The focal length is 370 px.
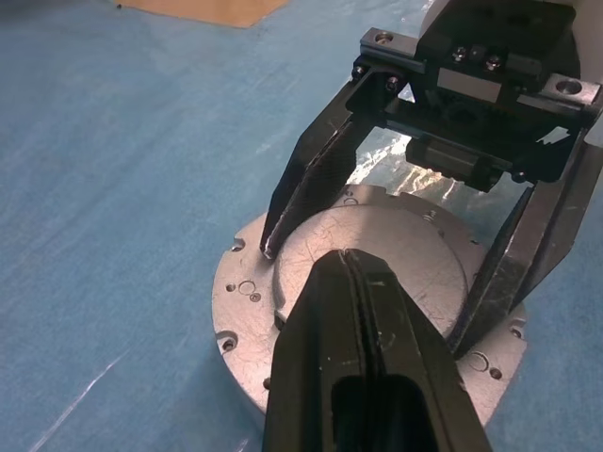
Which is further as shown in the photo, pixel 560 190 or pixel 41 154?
pixel 41 154

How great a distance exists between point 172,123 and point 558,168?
0.212 m

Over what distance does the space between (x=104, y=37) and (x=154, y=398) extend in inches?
13.05

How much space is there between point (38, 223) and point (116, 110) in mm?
103

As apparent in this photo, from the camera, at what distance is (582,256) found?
17.0 centimetres

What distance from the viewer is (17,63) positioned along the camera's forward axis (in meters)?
0.290

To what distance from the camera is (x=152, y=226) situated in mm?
179

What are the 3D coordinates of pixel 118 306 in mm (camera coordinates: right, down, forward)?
(-76, 32, 150)

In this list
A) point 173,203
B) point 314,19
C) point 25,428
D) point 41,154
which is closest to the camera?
point 25,428

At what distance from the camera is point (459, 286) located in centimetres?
10.2

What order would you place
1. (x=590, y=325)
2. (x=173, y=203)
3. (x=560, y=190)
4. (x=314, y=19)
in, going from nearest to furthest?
(x=560, y=190)
(x=590, y=325)
(x=173, y=203)
(x=314, y=19)

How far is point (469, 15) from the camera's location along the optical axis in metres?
0.108

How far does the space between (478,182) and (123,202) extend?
0.547 ft

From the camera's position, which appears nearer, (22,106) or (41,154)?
(41,154)

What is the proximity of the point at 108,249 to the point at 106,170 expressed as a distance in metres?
0.059

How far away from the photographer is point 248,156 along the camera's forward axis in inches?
8.45

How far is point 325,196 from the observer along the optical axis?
0.126 m

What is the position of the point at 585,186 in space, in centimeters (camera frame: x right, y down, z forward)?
(7.6, -1.2, 9.8)

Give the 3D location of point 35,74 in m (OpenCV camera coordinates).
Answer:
(-0.208, -0.120, 0.279)

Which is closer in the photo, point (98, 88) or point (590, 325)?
point (590, 325)

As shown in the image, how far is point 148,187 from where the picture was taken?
197 mm

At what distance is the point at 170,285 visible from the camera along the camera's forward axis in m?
0.157

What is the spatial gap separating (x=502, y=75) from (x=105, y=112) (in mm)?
239
